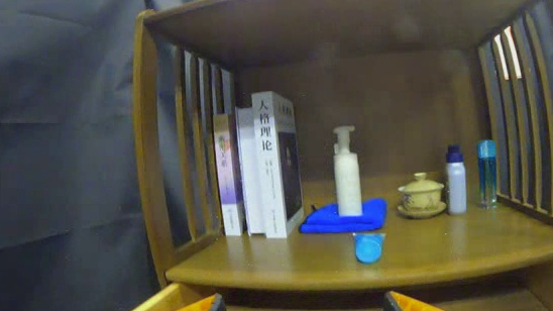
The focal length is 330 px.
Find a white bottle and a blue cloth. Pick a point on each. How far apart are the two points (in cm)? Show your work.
White bottle: pixel (343, 161), depth: about 56.7 cm
Blue cloth: pixel (325, 221), depth: about 53.7 cm
Difference across the image: about 12.0 cm
Depth difference = 56.7 - 53.7 = 3.0 cm
Straight-line distance = sqrt(difference across the image^2 + depth difference^2) = sqrt(12.0^2 + 3.0^2) = 12.4 cm
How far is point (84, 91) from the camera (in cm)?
84.1
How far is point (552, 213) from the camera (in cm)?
36.9
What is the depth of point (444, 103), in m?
0.630
